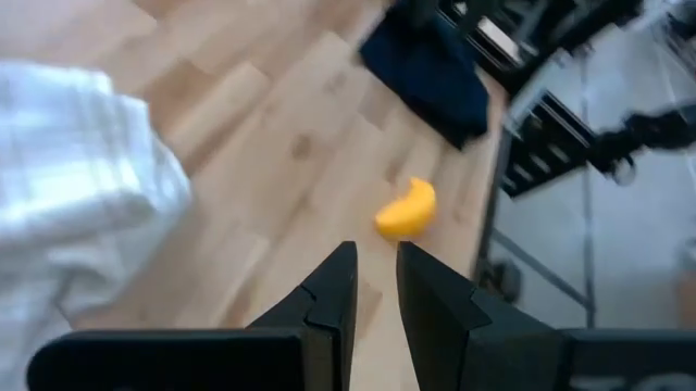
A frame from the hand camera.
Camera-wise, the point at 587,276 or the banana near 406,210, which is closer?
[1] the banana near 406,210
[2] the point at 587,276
[1] the banana near 406,210
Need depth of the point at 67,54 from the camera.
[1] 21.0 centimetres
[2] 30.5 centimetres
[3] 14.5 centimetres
[2] 30.5 centimetres
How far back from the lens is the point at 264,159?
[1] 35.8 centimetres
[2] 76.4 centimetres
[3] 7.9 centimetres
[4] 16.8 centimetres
[1] 35.8 centimetres
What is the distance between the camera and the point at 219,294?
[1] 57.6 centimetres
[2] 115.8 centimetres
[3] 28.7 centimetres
[3] 28.7 centimetres
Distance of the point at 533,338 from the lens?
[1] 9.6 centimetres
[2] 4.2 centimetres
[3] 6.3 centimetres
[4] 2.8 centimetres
[2] 4.2 centimetres
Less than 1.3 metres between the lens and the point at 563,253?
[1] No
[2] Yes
[1] No
